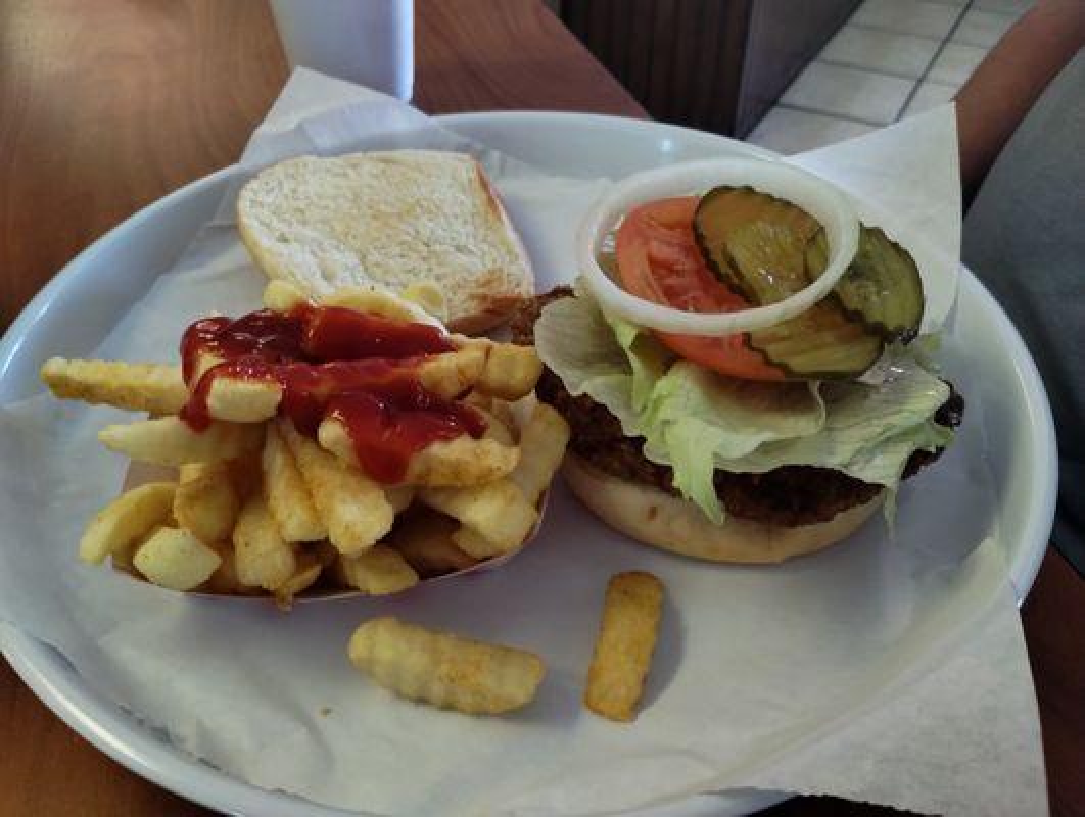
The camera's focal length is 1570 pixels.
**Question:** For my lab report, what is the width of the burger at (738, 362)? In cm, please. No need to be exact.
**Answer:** 12 cm

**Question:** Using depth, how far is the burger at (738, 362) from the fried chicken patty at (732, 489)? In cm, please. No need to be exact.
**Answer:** 4 cm

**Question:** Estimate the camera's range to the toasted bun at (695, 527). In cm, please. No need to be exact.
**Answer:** 49 cm

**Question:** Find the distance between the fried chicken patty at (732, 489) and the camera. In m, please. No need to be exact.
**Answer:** 0.47 m

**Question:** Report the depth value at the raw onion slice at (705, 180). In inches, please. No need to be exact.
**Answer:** 20 in

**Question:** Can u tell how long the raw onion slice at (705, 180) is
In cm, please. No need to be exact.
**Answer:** 9 cm

